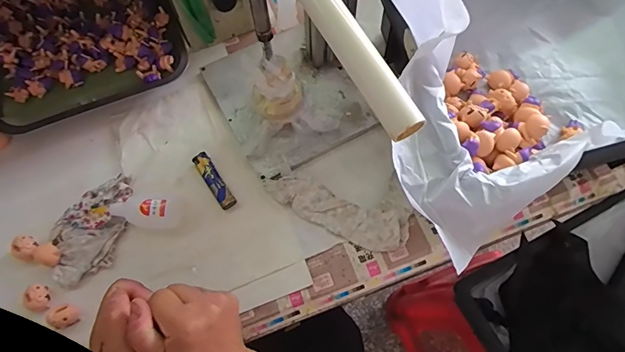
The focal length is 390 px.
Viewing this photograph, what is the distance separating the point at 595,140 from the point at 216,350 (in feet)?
1.349

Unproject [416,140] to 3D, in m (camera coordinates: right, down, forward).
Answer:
(0.113, -0.039, 0.421)

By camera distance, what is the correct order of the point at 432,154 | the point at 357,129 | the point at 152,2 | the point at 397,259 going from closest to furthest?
1. the point at 432,154
2. the point at 397,259
3. the point at 357,129
4. the point at 152,2

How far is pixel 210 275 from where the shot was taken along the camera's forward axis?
458 mm

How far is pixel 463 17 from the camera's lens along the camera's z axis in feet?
1.255

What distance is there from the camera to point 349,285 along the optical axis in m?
0.452

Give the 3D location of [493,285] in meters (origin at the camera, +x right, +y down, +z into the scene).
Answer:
(0.295, 0.178, 0.636)

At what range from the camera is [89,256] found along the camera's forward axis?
0.457 meters

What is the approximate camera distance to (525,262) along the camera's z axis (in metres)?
0.612

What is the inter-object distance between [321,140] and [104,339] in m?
0.320

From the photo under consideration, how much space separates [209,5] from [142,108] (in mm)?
169

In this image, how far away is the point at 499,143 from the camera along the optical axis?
43.8cm

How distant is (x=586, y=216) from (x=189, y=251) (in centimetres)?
61.0

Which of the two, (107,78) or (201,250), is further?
(107,78)

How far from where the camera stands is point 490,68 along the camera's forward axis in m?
0.532

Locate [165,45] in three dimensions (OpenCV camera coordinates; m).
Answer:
(-0.210, -0.187, 0.560)

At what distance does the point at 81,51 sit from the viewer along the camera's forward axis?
542 mm

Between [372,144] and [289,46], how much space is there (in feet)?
0.623

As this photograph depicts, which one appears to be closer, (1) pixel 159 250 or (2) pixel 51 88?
(1) pixel 159 250

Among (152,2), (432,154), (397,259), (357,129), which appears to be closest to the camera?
(432,154)

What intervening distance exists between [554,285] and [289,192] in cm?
45.5

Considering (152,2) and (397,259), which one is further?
(152,2)

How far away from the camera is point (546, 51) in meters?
0.541
